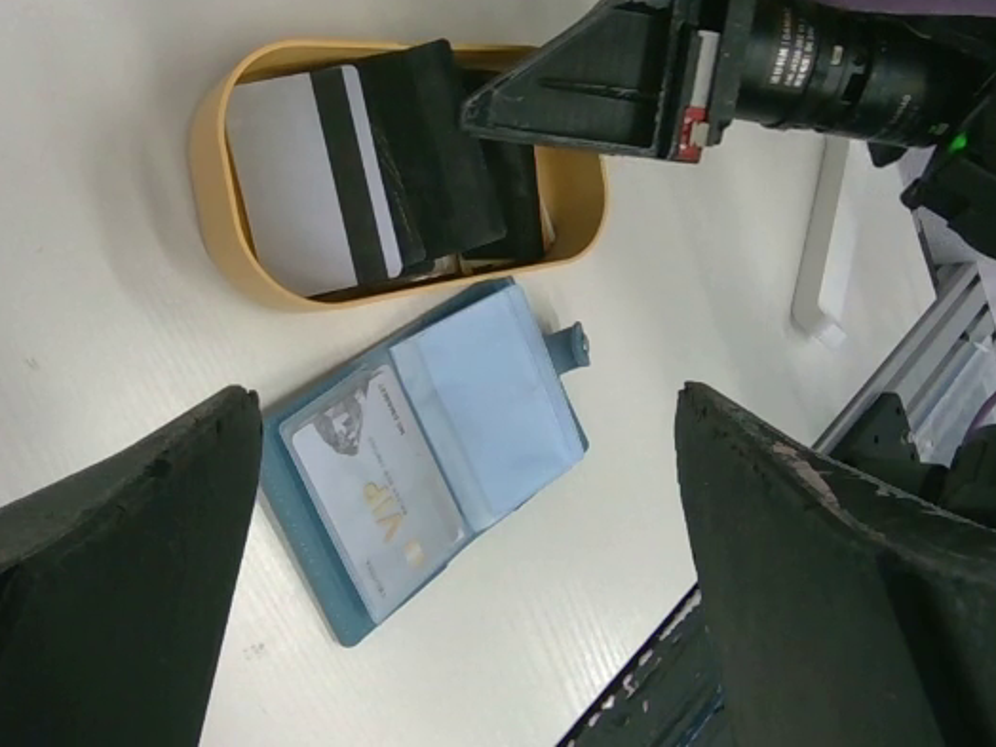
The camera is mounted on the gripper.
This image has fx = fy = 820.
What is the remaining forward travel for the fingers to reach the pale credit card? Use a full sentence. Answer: The forward distance from the fingertips along the gripper's pointing direction to the pale credit card is 8.5 cm.
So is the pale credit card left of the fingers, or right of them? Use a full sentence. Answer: Measured against the claw, the pale credit card lies left.
